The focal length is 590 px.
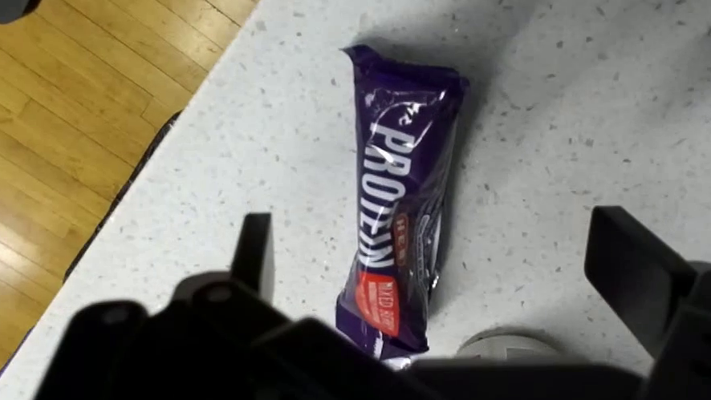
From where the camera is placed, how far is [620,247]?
149 mm

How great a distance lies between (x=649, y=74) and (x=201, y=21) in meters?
0.972

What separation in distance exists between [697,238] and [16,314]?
1.574m

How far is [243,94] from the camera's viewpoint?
0.230 metres

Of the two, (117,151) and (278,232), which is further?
(117,151)

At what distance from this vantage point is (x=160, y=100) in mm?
1140

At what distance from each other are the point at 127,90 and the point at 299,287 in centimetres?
99.3

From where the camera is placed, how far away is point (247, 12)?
1.048 metres

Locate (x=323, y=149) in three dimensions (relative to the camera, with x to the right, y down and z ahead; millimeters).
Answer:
(-13, -21, 239)

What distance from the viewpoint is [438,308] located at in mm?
273

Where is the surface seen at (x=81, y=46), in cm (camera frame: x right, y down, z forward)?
(-52.9, -29.6, 109.4)

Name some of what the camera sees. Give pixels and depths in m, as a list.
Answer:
- can (508, 344): 0.277 m

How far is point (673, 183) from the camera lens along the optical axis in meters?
0.234

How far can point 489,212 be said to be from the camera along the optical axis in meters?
0.247

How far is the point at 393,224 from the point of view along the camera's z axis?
0.730ft

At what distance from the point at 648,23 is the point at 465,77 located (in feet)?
0.206

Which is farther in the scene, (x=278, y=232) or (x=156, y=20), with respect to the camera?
(x=156, y=20)

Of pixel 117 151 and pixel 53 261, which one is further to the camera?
pixel 53 261
